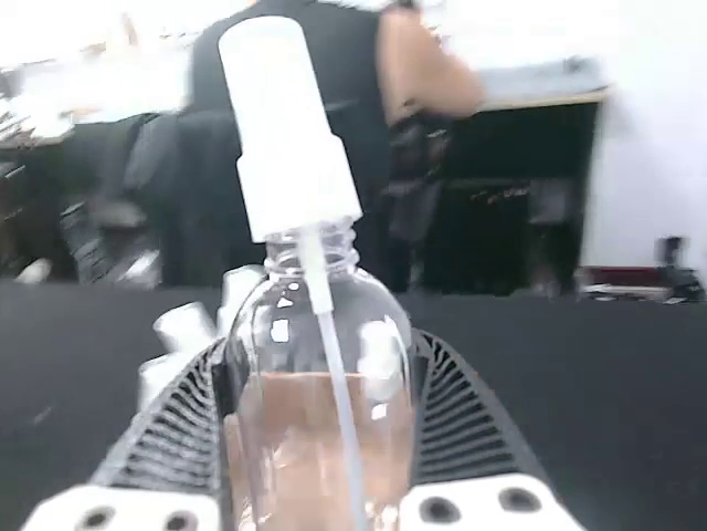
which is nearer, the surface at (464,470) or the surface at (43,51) The surface at (464,470).
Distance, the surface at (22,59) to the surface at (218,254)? 193.4 centimeters.
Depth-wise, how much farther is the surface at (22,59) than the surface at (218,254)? 130.0 centimeters.
